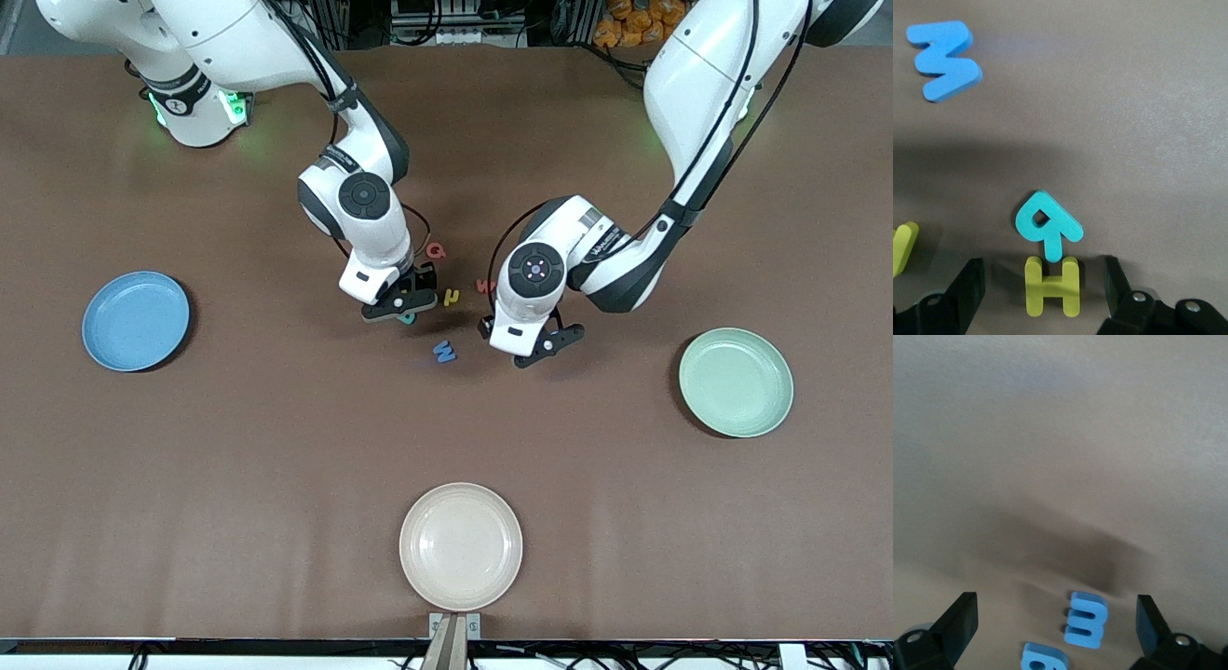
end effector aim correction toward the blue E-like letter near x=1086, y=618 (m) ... right by 0.018; down by 0.010
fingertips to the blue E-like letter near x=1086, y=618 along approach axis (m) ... 0.005
